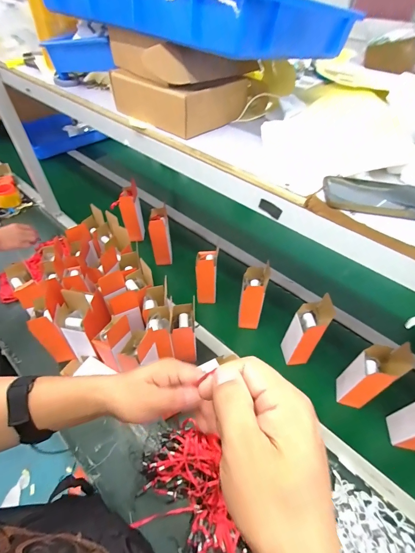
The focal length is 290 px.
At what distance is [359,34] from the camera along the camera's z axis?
1.824 m

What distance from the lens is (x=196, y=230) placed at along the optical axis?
1.184 m

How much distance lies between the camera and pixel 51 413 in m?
0.333

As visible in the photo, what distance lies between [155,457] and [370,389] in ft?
1.652

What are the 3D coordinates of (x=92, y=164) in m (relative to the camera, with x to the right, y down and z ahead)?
(-0.651, -0.634, 1.646)

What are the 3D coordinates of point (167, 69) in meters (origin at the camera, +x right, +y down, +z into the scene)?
(-0.066, -0.342, 0.482)

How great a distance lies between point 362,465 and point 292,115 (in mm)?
737

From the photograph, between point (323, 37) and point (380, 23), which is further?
point (380, 23)

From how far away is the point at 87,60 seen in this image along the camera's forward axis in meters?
0.630

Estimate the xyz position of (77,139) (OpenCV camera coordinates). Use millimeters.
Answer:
(-764, -804, 1708)

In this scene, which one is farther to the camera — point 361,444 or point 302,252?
point 302,252

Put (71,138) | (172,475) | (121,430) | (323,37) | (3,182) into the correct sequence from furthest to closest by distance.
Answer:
(71,138) → (3,182) → (121,430) → (172,475) → (323,37)

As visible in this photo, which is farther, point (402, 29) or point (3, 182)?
point (402, 29)

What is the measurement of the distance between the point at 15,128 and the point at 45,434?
123.9 cm

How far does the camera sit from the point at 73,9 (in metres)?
0.554

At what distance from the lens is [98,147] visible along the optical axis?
5.685 ft

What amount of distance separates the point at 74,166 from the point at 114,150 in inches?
9.78

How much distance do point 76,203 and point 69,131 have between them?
1.416 ft

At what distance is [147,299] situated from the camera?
0.741 m

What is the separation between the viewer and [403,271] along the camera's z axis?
387mm

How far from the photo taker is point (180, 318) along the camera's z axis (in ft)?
2.370

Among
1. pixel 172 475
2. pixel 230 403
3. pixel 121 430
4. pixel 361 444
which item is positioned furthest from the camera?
pixel 361 444

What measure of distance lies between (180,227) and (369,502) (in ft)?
3.281
